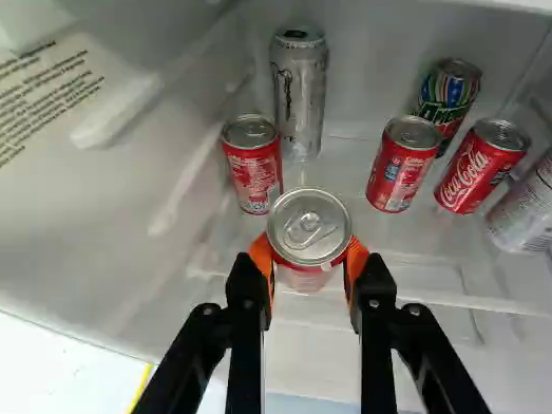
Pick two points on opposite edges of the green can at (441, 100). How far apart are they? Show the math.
True size ~ 6.6 cm
Edge pixels: (419, 88), (465, 114)
Size in pixels = sqrt((465 - 419)**2 + (114 - 88)**2) = 53 px
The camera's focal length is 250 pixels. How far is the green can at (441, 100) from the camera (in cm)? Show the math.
Depth = focal length * true size / size in pixels = 250 * 6.6 / 53 = 31.1 cm
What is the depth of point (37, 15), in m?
0.098
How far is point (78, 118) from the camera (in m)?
0.126
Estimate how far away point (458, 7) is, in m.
0.286
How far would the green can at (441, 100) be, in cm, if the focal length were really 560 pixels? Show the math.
Depth = focal length * true size / size in pixels = 560 * 6.6 / 53 = 69.7 cm
